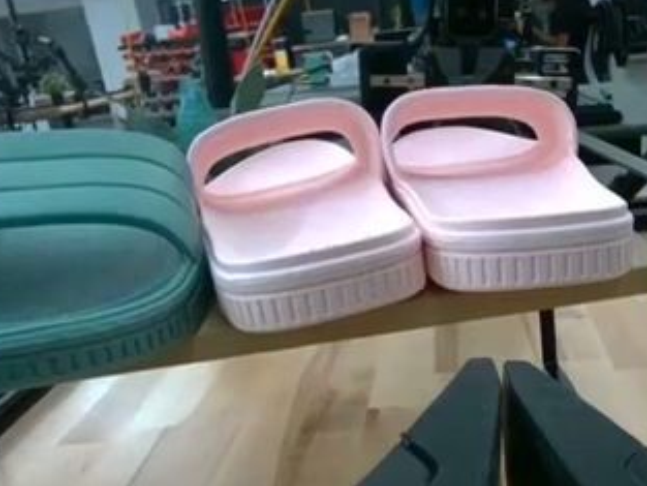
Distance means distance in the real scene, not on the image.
Distance of the spot at 273,112 relative to the spot at 505,220? Tell me briefly.
Close to 15.4 cm.

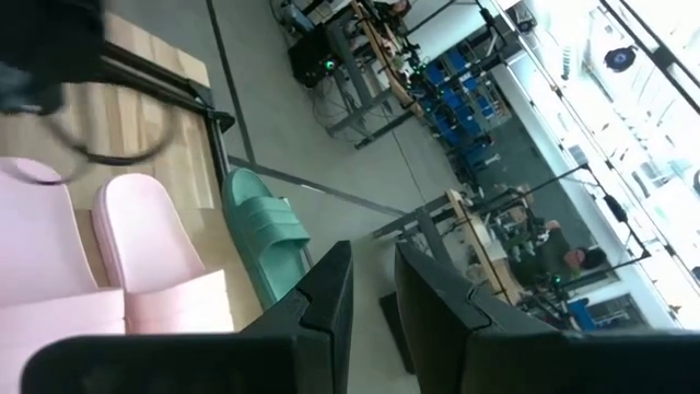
Distance of the spot at 254,316 relative to the spot at 477,298? Tell me briefly.
Close to 43.9 cm.

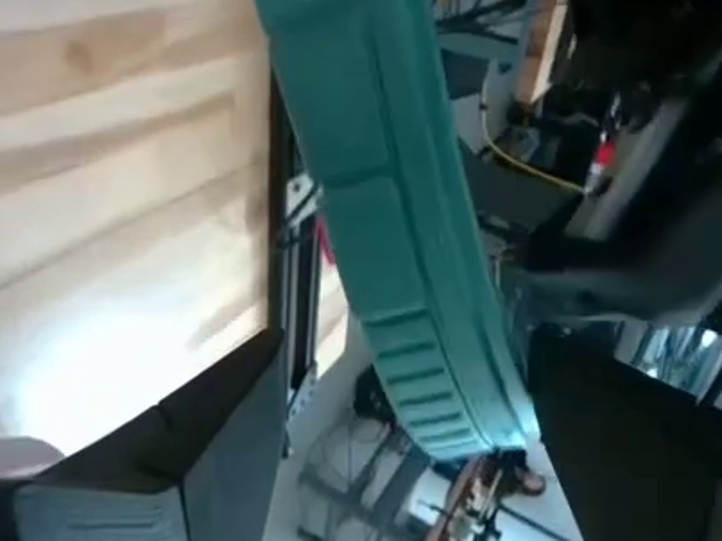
Distance of the spot at 638,491 relative to the spot at 692,477? Tell me briefly.
Close to 1.2 cm.

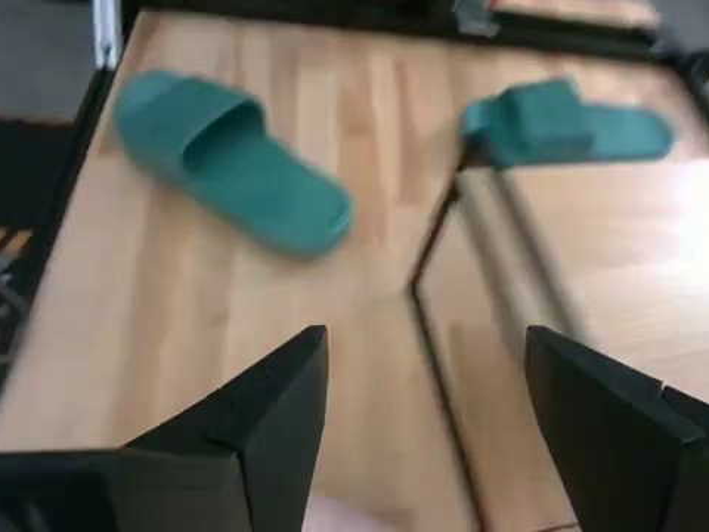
Distance of the spot at 578,213 relative to the spot at 523,198? Tell me briefly.
Close to 3.5 cm.

